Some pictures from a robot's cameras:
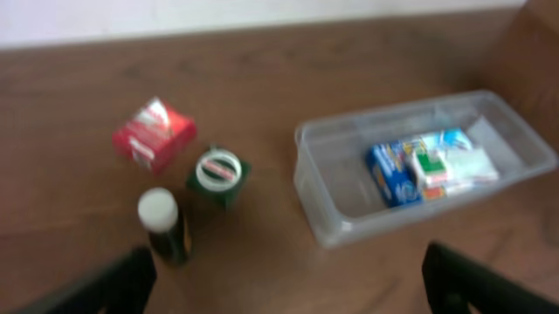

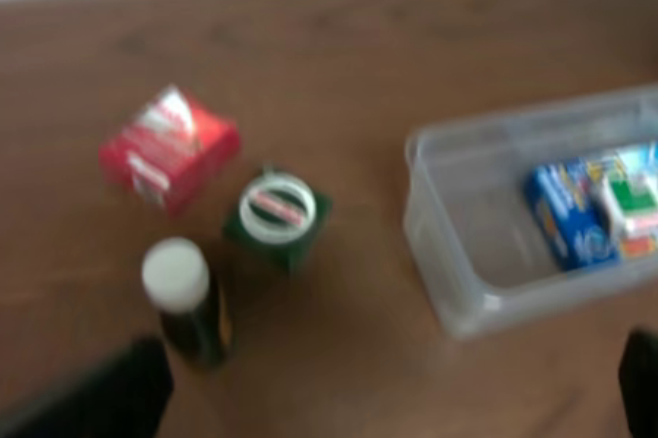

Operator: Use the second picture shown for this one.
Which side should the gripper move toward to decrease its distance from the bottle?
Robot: Left.
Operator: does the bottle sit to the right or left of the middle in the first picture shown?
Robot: Left.
